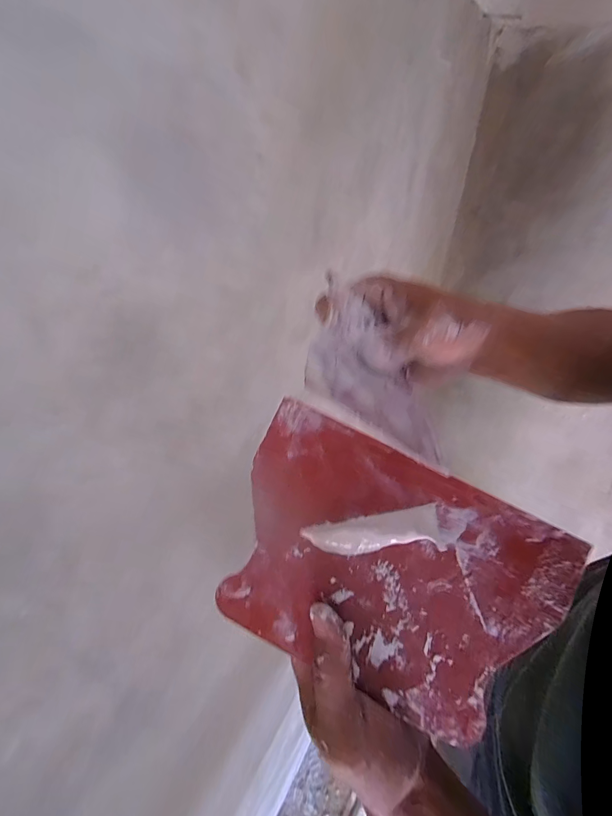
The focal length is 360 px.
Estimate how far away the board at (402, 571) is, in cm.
22.5
